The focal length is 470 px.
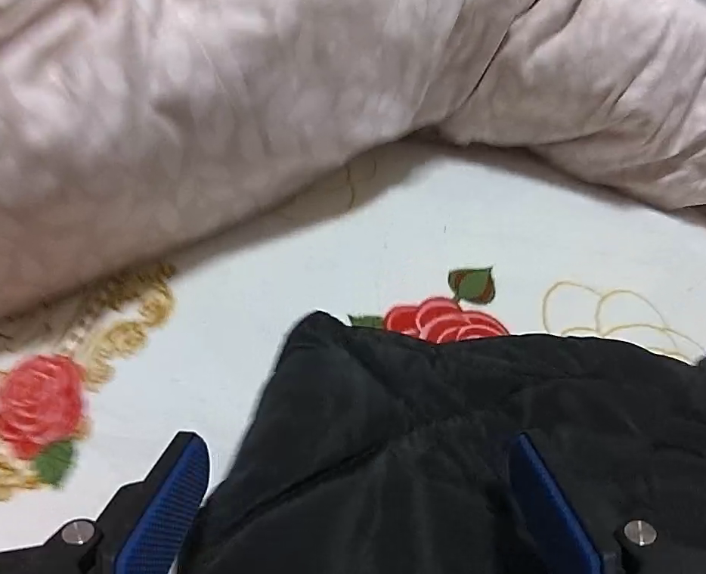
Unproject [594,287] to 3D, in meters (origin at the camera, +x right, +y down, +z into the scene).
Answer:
(0.185, -0.001, 0.322)

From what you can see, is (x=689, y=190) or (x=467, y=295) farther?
(x=689, y=190)

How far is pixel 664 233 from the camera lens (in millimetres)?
405

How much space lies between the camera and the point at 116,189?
0.213m

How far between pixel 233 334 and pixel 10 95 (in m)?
0.178

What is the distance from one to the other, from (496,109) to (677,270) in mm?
230

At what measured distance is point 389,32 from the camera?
27.7 centimetres

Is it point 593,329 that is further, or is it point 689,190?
point 689,190

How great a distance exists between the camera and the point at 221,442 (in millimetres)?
208

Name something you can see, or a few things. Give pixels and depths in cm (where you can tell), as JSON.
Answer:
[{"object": "rose-printed bed sheet", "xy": [289, 276], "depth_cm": 29.0}, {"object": "crumpled beige duvet", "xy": [214, 57], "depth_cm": 21.5}, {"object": "black padded jacket", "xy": [428, 522]}]

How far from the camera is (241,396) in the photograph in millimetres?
227

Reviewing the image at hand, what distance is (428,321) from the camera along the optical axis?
0.278m

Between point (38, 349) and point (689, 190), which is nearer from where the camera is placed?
point (38, 349)

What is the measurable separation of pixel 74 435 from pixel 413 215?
27.5cm

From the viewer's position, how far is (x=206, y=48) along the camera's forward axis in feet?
0.696

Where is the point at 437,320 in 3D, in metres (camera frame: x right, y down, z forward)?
(0.051, 0.020, 0.279)

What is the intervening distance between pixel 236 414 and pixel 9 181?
0.162m

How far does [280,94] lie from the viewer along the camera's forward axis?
249 millimetres
